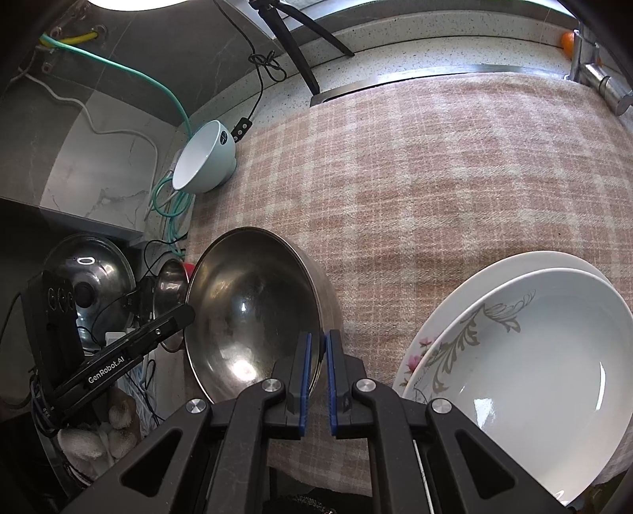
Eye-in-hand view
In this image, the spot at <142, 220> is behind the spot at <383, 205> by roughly 9.5 inches.
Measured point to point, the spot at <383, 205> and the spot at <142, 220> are 20.0 inches apart.
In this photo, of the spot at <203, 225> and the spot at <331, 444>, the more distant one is the spot at <203, 225>.
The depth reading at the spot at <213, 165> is 10.0 inches.
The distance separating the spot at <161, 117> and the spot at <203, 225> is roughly 15.8 inches.
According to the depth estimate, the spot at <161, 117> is 16.4 inches from the camera.
